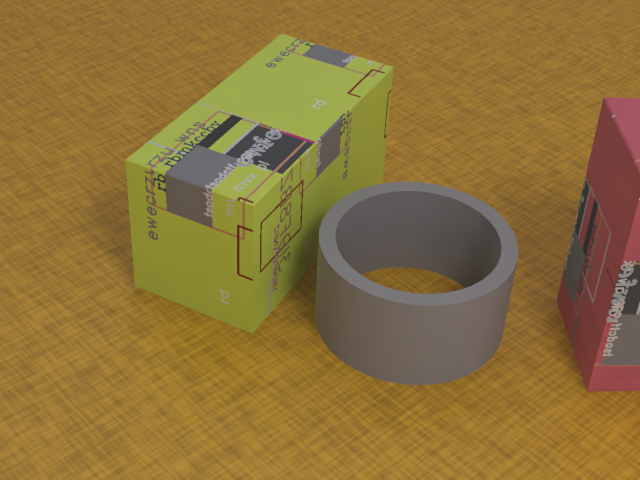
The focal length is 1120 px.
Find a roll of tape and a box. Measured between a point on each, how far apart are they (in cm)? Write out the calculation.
Roll of tape: pixel (408, 321), depth ≈ 48.5 cm
Box: pixel (255, 178), depth ≈ 49.8 cm
Offset in the image plane ≈ 9.1 cm
Depth offset = 49.8 - 48.5 = 1.3 cm
Distance = √(offset in the image plane² + depth offset²) = √(9.1² + 1.3²) = 9.2 cm
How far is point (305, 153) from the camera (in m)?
0.516
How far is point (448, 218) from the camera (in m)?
0.549
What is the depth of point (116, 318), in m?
0.535
